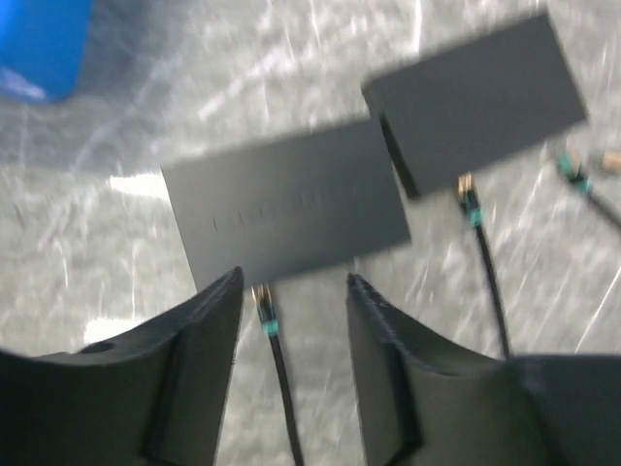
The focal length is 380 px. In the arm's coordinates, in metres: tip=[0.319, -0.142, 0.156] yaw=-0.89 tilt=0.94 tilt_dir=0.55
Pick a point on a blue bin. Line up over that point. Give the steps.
Blue bin: pixel (42, 31)
Spot straight below the gripper: (273, 268)
Error right in the picture ~ -0.133 m
Error up in the picture ~ 0.132 m
Picture right, in the arm's axes = (cos(yaw), sin(yaw)) = (cos(-0.89), sin(-0.89)) = (0.629, -0.777)
Picture up, in the arm's axes = (-sin(yaw), cos(yaw)) = (0.777, 0.629)
Move = error right * picture right + error up * picture up = -0.133 * (0.629, -0.777) + 0.132 * (0.777, 0.629) = (0.019, 0.186) m
Goal = tip + move = (0.319, -0.142) + (0.019, 0.186) = (0.338, 0.044) m
Distance to move = sqrt(0.019**2 + 0.186**2) = 0.187 m
Lined up to begin with (within 0.02 m)? 0.187 >= 0.02, so no
